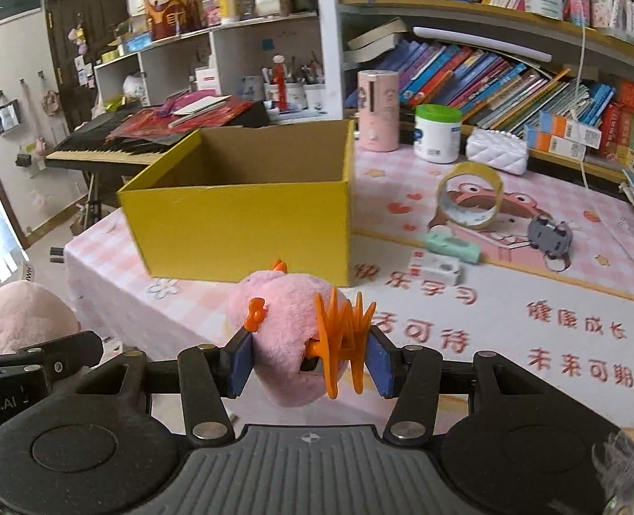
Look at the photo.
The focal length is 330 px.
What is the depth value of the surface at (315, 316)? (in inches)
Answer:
5.0 inches
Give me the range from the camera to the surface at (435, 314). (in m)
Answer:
0.310 meters
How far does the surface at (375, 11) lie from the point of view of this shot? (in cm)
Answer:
65.8 centimeters
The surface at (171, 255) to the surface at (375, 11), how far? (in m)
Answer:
0.743 meters
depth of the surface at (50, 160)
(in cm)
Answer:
96.9 centimeters
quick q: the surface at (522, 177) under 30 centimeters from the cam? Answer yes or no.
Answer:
no
